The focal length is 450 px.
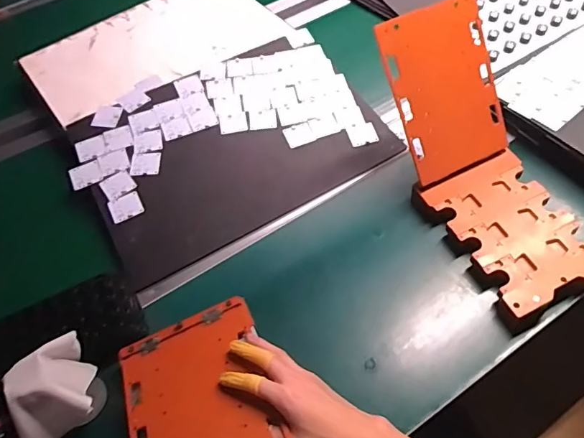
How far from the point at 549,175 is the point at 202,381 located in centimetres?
61.5

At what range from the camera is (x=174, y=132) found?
2.662 feet

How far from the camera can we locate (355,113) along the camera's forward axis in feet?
2.614

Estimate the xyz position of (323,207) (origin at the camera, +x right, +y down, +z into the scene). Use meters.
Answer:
(0.052, -0.018, 0.715)

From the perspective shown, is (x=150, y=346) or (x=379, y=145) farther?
(x=379, y=145)

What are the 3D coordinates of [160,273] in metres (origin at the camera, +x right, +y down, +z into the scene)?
(-0.188, 0.079, 0.671)

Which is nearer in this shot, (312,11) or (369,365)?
(369,365)

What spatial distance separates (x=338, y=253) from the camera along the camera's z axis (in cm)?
67.2

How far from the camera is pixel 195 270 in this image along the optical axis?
0.672 metres

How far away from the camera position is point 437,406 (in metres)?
0.517

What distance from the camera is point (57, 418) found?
1.699 feet

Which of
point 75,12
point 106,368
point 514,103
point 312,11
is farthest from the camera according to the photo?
point 75,12

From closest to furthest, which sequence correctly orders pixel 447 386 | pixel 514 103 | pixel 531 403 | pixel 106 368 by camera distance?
pixel 447 386 < pixel 106 368 < pixel 514 103 < pixel 531 403

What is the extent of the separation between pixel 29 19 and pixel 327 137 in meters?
0.892

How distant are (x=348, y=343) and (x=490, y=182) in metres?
0.322

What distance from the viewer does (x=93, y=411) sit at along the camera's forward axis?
0.570 m

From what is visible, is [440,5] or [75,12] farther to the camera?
[75,12]

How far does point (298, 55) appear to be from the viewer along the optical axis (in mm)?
876

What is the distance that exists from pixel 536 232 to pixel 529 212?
33mm

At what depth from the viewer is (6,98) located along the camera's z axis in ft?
4.137

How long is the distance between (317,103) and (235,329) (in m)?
0.442

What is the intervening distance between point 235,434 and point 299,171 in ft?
1.398

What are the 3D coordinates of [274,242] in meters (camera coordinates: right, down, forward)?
(-0.024, 0.036, 0.681)
